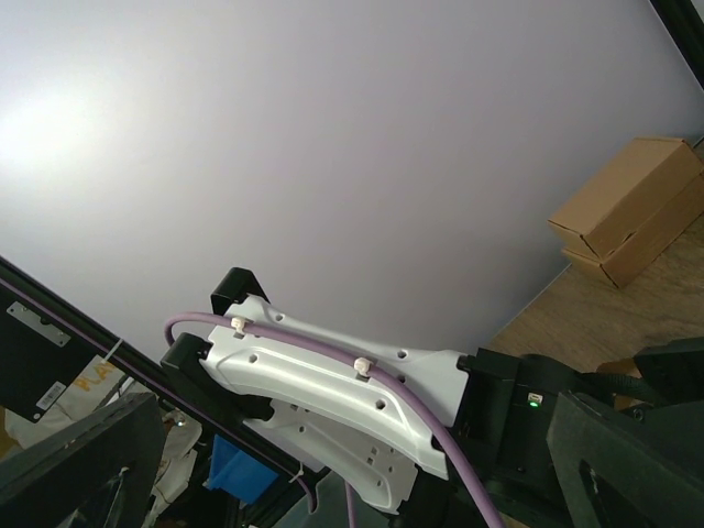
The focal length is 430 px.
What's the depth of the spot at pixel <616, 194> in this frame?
About 59.0 cm
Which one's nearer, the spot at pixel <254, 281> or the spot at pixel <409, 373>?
The spot at pixel <409, 373>
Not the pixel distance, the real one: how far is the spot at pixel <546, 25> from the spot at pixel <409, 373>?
About 66.5 cm
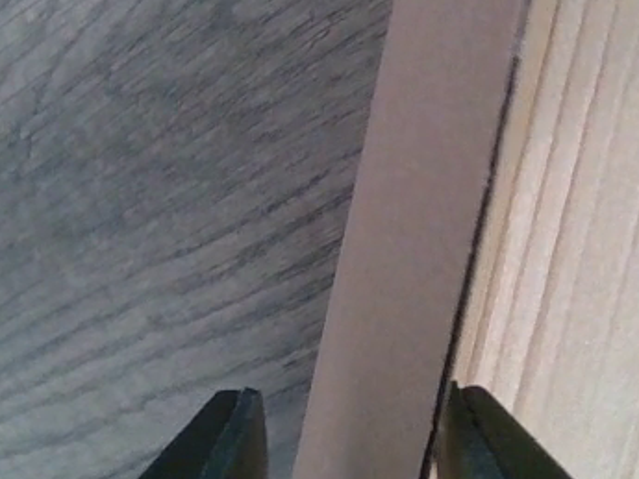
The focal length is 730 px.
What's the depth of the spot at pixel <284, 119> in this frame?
About 21.1 cm
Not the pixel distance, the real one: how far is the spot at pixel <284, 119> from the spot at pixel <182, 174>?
About 3.6 cm
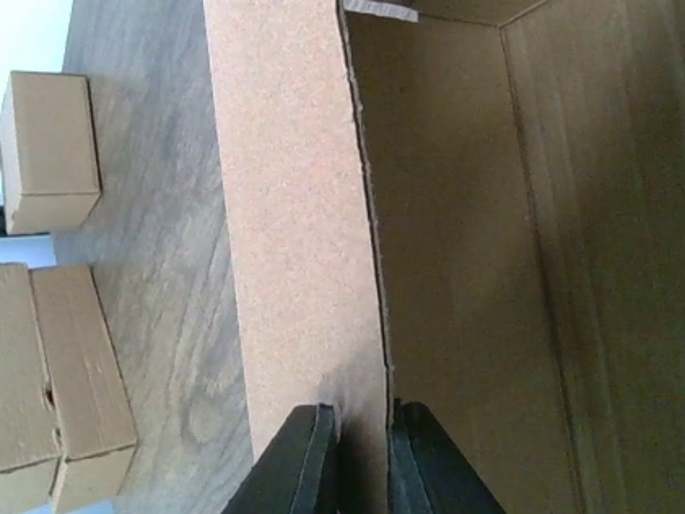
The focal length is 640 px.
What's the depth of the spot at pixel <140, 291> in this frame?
About 47.2 cm
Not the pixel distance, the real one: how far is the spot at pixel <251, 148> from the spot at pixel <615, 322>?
About 10.0 cm
